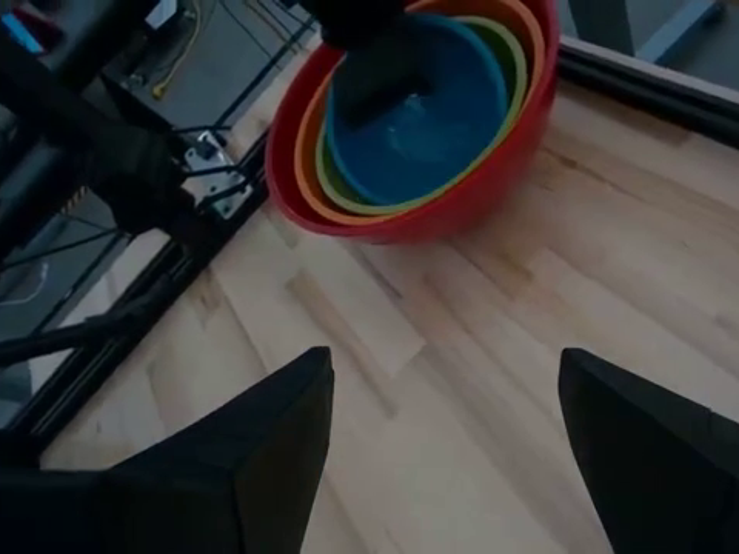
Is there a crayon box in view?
No.
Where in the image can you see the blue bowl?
x=427, y=131
